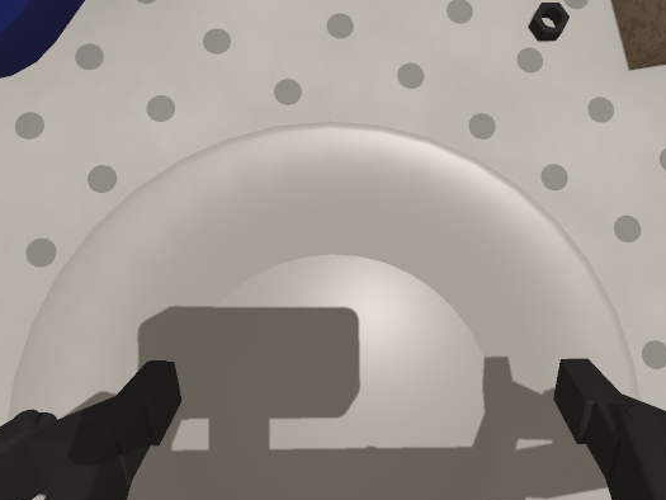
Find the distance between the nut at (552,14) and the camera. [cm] It's roughly 20.6 centimeters from the lens.
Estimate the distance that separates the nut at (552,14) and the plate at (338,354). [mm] Roughly 163 millimeters.
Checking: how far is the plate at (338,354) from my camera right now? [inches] Close to 7.3 inches.
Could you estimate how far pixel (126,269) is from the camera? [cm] Close to 17.7 centimeters.
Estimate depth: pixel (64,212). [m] Looks like 0.197 meters.
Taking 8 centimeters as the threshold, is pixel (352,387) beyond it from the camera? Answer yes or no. yes
